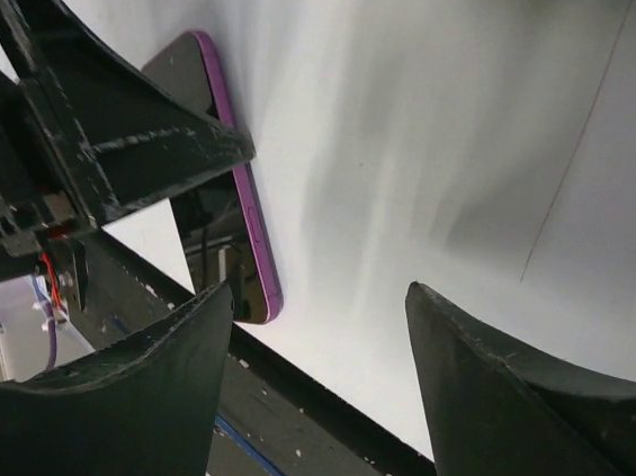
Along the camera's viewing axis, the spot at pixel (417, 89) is 149 mm out.
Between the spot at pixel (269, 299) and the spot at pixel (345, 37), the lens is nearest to the spot at pixel (345, 37).
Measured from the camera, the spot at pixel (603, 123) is 117 mm away.
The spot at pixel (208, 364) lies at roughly 119 mm from the camera.
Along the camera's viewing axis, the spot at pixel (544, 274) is 137 mm out.
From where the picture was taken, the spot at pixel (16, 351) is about 678 mm away.
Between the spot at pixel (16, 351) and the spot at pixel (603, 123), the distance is 810 mm.
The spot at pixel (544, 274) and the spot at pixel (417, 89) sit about 73 mm from each other.
